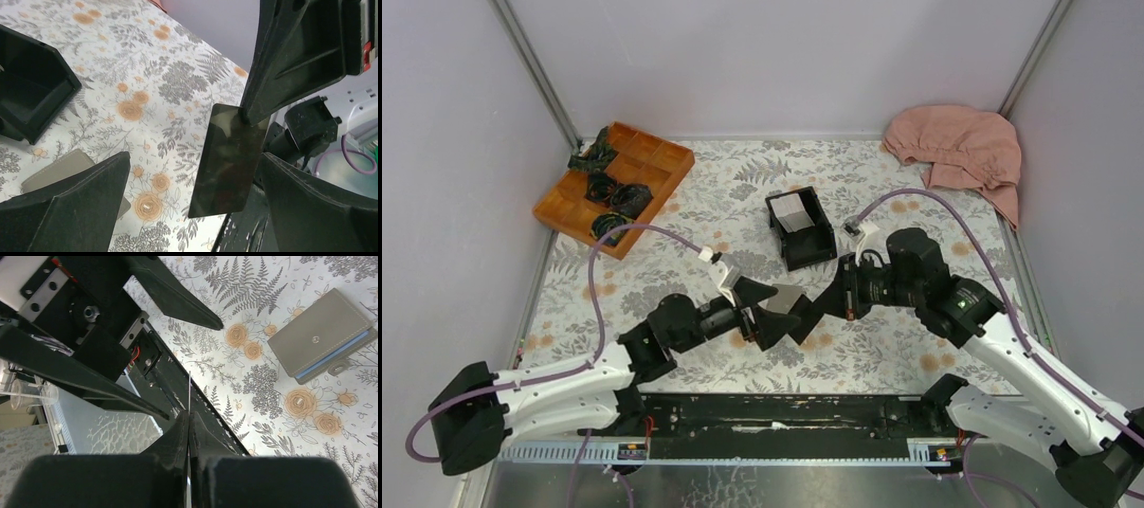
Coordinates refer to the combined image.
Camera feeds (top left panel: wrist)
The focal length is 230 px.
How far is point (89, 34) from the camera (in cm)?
47.8
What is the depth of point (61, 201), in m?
0.073
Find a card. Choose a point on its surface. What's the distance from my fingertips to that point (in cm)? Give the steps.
Where the fingertips would meet: pixel (195, 155), depth ~ 14.9 cm
Card: pixel (230, 161), depth ~ 16.6 cm
Forward = object depth - fingertip depth = 16.6 - 14.9 = 1.7 cm
Right of the fingertips ~ 2.5 cm
Down from the fingertips ~ 0.7 cm
Total distance = sqrt(forward**2 + right**2 + down**2) = sqrt(1.7**2 + 2.5**2 + 0.7**2) = 3.1 cm
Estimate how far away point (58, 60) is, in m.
0.318
